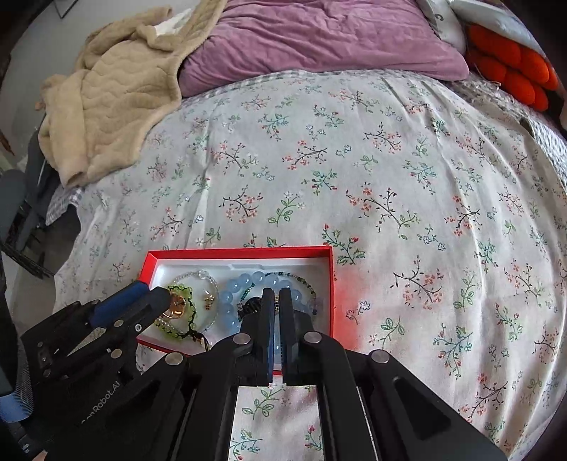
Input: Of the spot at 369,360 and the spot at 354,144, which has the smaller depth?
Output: spot at 369,360
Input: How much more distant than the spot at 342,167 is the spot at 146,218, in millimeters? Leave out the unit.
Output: 48
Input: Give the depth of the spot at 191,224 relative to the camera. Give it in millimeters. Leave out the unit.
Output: 268
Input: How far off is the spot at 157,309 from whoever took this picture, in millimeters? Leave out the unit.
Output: 128
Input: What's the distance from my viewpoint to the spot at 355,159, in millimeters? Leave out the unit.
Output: 254
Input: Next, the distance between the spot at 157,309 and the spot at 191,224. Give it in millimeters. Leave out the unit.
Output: 159
